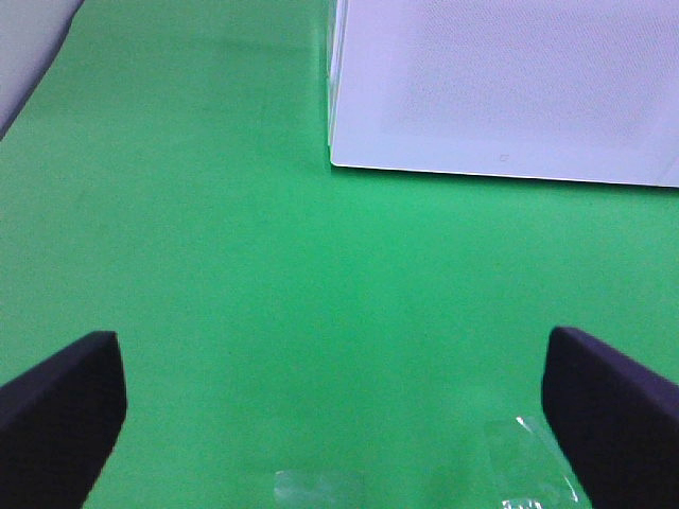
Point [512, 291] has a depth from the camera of 0.430 meters.
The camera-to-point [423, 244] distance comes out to 0.460 meters.
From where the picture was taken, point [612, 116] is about 0.455 meters away.
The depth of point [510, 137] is 0.474 meters.
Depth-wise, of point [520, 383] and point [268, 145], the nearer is point [520, 383].
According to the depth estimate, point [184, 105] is 0.574 meters from the camera.
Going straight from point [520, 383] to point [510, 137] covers 0.218 meters.
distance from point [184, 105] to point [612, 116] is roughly 0.423 meters
